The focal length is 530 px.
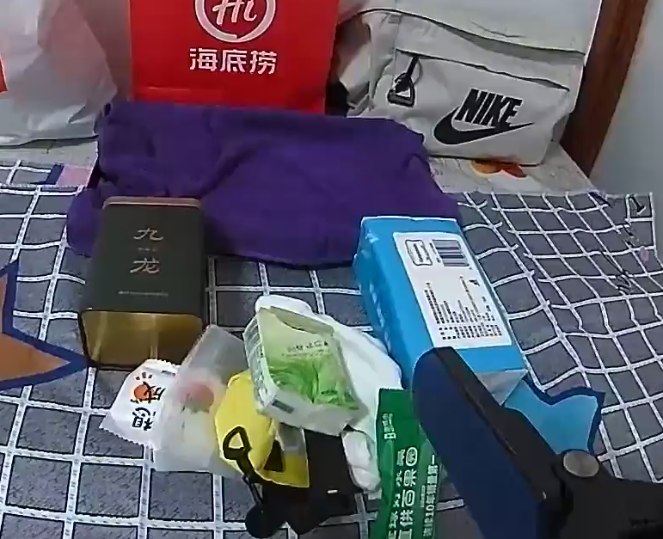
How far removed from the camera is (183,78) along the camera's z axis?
21.48 inches

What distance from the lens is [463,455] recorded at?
3.71 inches

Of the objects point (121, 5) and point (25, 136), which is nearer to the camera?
point (25, 136)

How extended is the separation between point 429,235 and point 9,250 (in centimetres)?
35.3

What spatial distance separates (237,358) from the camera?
1.070 feet

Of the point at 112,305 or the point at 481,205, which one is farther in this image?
the point at 481,205

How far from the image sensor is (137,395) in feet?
0.960

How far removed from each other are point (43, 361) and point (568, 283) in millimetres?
482

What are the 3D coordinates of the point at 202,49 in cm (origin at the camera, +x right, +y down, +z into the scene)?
(-13.4, -23.9, 52.7)

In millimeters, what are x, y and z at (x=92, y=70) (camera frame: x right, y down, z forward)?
(-251, -213, 497)

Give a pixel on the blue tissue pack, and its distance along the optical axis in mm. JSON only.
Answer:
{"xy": [438, 291], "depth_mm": 381}

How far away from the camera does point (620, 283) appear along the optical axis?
1.743ft

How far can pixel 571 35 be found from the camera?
74.6cm

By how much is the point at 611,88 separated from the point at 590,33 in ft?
0.314

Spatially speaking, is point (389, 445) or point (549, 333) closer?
point (389, 445)

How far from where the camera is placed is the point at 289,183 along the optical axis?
53.7cm

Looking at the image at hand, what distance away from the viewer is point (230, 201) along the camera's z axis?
1.620 ft

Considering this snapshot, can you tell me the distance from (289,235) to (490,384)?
0.656 feet
